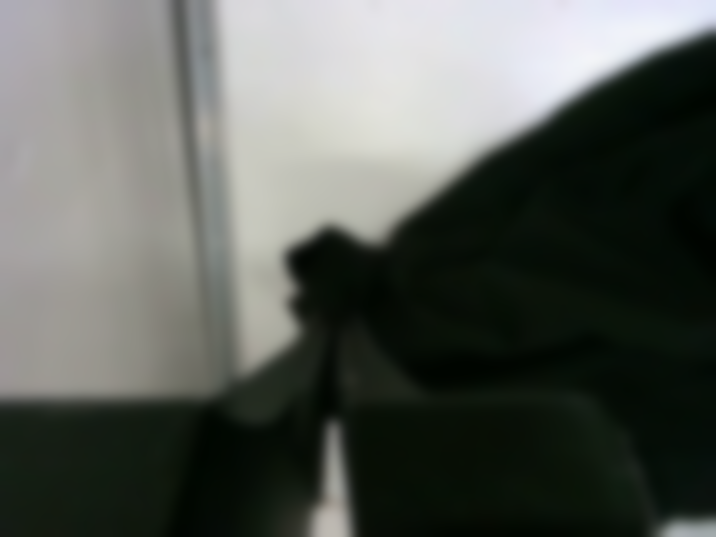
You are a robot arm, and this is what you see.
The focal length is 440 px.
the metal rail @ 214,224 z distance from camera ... 34.5 cm
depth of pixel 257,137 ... 28.9 cm
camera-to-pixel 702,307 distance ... 23.3 cm
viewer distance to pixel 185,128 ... 34.8 cm
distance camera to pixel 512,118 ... 25.3 cm
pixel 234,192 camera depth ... 30.0 cm
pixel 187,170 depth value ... 35.1 cm
